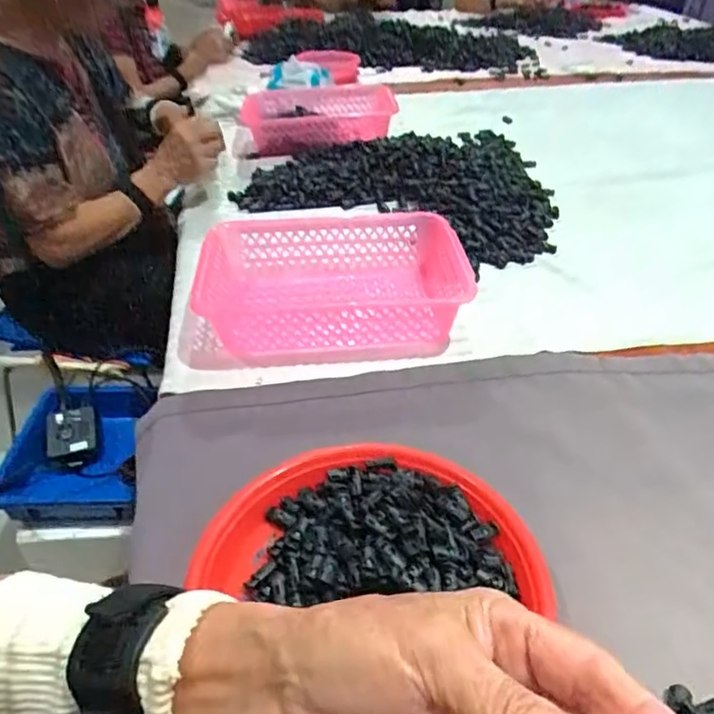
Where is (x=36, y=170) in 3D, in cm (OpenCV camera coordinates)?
(-45.0, -26.2, 84.0)

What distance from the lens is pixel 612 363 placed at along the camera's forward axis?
0.66 m

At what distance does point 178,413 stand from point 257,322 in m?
0.12

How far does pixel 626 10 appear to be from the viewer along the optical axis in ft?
7.52

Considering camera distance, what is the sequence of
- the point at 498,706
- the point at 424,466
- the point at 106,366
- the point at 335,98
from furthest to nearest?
1. the point at 335,98
2. the point at 106,366
3. the point at 424,466
4. the point at 498,706

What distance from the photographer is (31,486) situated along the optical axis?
870 mm

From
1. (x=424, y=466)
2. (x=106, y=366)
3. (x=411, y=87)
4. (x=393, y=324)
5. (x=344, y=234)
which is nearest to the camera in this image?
(x=424, y=466)

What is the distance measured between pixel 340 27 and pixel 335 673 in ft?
6.37

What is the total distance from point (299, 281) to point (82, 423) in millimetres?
455

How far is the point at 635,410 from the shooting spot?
59.2 cm

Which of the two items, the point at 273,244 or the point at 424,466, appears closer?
the point at 424,466

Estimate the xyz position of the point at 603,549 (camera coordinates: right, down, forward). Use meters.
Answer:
(0.204, 0.159, 0.494)

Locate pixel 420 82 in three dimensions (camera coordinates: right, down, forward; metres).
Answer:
(0.170, -0.733, 1.595)

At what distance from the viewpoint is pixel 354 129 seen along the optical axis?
4.009ft

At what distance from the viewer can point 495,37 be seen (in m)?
1.97

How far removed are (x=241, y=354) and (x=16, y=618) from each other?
1.432ft

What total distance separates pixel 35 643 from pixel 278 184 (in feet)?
2.99

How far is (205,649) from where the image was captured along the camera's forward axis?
0.22 meters

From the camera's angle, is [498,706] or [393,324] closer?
[498,706]

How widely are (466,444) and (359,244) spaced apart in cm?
35.1

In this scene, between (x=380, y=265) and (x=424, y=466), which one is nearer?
(x=424, y=466)

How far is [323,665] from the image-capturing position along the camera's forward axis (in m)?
0.19

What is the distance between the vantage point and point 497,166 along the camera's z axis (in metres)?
1.01
